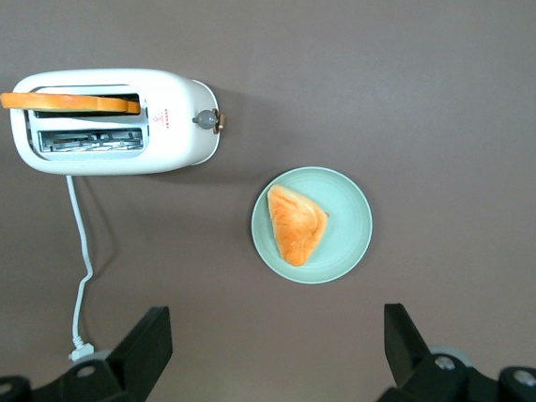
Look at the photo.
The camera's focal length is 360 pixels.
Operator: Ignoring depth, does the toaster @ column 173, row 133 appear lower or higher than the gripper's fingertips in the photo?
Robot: Higher
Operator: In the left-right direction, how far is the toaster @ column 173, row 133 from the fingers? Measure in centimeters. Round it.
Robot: Left: 15 cm
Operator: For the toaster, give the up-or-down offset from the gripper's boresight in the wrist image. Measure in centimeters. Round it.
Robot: Up: 7 cm
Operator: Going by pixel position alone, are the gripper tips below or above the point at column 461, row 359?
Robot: Above
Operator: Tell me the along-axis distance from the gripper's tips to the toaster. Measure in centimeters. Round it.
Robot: 29 cm
